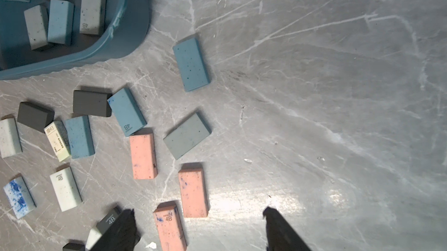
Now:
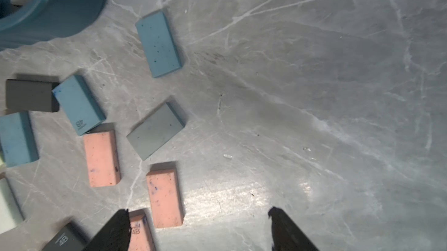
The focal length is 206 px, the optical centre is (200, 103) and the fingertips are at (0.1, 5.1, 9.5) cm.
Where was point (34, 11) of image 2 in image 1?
[103, 45]
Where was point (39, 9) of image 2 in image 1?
[106, 44]
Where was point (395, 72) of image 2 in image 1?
[410, 90]
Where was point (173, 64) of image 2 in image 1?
[203, 80]
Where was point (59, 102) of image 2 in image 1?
[112, 109]
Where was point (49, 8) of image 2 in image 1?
[112, 41]
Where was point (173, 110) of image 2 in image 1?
[202, 119]
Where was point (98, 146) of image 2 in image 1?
[140, 146]
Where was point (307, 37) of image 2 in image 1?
[322, 57]
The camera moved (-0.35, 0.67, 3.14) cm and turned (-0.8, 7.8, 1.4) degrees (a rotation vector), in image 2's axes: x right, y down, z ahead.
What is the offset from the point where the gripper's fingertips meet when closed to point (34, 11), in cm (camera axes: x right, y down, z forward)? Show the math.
Match in image 1: (103, 45)
Lens distortion: small
With the camera's turn undone = (103, 45) rotated by (0.8, -7.8, -1.4) degrees = (64, 40)
Parallax in x = 64 - 34 = 30 px
Pixels from centre = 64 - 200 = -136 px
Depth = (focal length * move right - pixels from centre * move ahead) / parallax = (206 * (-0.35) - (-136) * 3.14) / 30 = (-72.1 - (-427.04)) / 30 = 354.94 / 30 = 11.8 cm
Right of the camera: about -9.5 cm
Down from the camera: about -5.0 cm
Offset = (right, down, depth) - fingertips = (-9.5, -5.0, 11.8) - (0.1, 5.1, 9.5) = (-9.6, -10.1, 2.3) cm
Between the fingers? no
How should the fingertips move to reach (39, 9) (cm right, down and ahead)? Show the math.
Match in image 1: (106, 44)
Lens distortion: small
With the camera's turn undone = (106, 44) rotated by (0.8, -7.8, -1.4) degrees = (68, 39)
Parallax in y = 39 - 9 = 30 px
Pixels from centre = 39 - 103 = -64 px
Depth = (focal length * move down - pixels from centre * move ahead) / parallax = (206 * 0.67 - (-64) * 3.14) / 30 = (138.02 - (-200.96)) / 30 = 338.98 / 30 = 11.3 cm
Right of the camera: about -8.9 cm
Down from the camera: about -4.8 cm
Offset = (right, down, depth) - fingertips = (-8.9, -4.8, 11.3) - (0.1, 5.1, 9.5) = (-9.0, -9.9, 1.8) cm
Between the fingers? no
